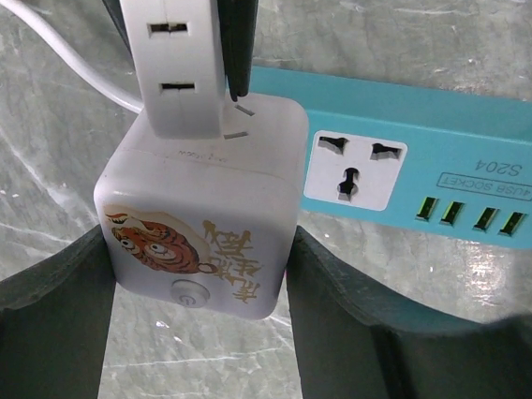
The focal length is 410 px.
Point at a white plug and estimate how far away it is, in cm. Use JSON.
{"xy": [197, 199], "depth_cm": 10.8}
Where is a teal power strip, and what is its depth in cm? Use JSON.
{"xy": [492, 175], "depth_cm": 14.6}
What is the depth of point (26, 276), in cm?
9.3
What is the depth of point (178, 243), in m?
0.117
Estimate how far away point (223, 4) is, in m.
0.087
